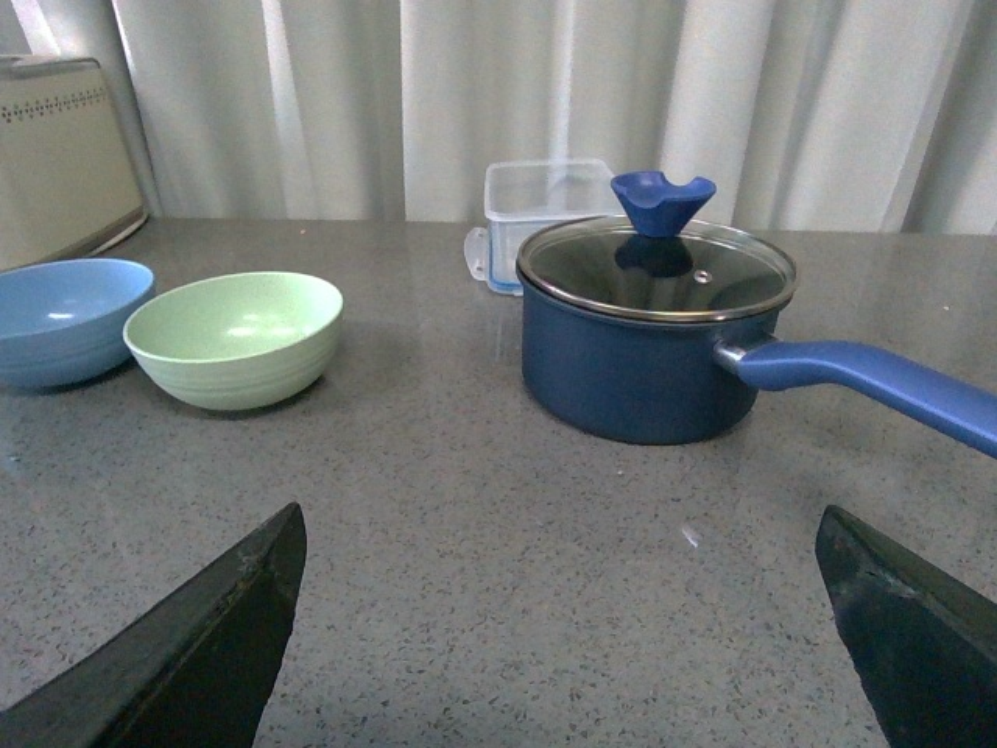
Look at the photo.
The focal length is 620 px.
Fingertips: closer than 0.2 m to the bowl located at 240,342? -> No.
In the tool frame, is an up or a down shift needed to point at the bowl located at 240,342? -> Down.
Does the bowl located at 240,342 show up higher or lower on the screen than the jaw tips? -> Higher.
